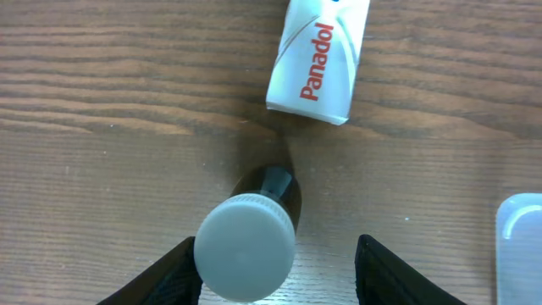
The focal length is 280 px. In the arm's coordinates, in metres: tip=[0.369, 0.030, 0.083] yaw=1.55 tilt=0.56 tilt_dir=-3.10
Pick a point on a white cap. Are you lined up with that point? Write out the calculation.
White cap: pixel (246, 236)
Spot straight below the gripper: (270, 250)
Gap right in the image ≈ -0.006 m
Gap up in the image ≈ 0.008 m
Image right, in the arm's axes = (cos(yaw), sin(yaw)) = (cos(1.55), sin(1.55)) = (0.021, 1.000)
Image up, in the arm's axes = (-sin(yaw), cos(yaw)) = (-1.000, 0.021)
Move = gap right × image right + gap up × image up = -0.006 × (0.021, 1.000) + 0.008 × (-1.000, 0.021) = (-0.008, -0.006) m
New position = tip + move = (0.369, 0.030) + (-0.008, -0.006) = (0.361, 0.024) m
Distance to move = √((-0.008)² + (-0.006)²) = 0.010 m
Lined up (within 0.02 m)? 0.010 < 0.02, so yes
